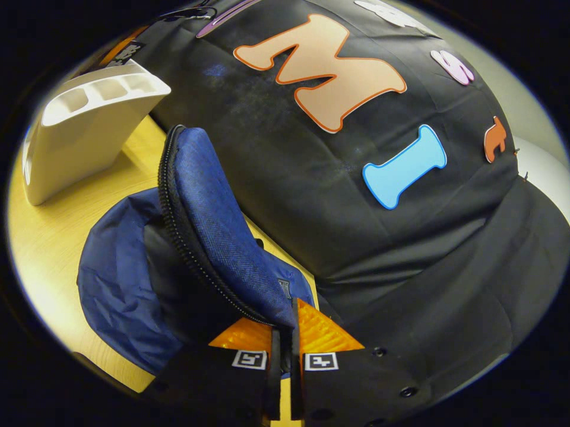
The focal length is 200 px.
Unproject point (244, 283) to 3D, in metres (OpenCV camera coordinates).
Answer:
(-0.020, 0.039, 0.087)

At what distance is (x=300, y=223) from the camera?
0.567 meters

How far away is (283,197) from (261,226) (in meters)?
0.131

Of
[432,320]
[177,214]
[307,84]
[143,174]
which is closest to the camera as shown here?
[177,214]

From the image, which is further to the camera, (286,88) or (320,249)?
(320,249)

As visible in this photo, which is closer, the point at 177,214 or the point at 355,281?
the point at 177,214

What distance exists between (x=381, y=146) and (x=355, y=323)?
83.1 cm

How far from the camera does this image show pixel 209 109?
42.4 cm

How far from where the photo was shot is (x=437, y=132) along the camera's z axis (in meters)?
0.397

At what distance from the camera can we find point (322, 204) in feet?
1.748

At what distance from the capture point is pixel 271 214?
1.844ft

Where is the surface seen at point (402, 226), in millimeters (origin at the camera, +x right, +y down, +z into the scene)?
(391, 46, 549)

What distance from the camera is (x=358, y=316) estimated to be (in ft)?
2.343

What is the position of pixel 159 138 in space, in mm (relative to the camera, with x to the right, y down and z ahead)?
(-384, -260, 445)

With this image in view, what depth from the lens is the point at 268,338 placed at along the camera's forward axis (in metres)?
0.079

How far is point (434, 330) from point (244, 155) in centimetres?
101.6

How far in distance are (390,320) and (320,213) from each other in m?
0.636

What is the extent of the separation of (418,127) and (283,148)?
1.326 ft

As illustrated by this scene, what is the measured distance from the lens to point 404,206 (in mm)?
517

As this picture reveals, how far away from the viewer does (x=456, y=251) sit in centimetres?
59.4

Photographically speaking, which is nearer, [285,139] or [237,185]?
[285,139]

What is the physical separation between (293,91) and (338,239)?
0.507 metres

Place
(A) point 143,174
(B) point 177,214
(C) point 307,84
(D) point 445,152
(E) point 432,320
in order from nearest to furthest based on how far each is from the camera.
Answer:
(B) point 177,214 < (A) point 143,174 < (C) point 307,84 < (D) point 445,152 < (E) point 432,320
